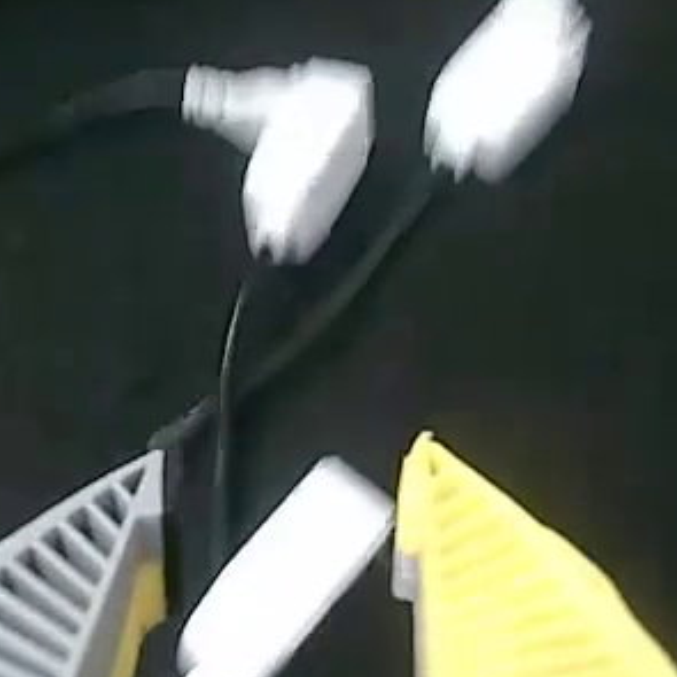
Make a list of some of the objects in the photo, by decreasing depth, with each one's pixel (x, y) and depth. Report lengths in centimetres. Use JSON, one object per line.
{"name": "white cable connector", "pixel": [306, 129], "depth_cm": 28.3}
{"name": "black cable", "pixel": [327, 310], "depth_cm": 27.7}
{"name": "black cable", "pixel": [221, 531], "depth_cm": 24.4}

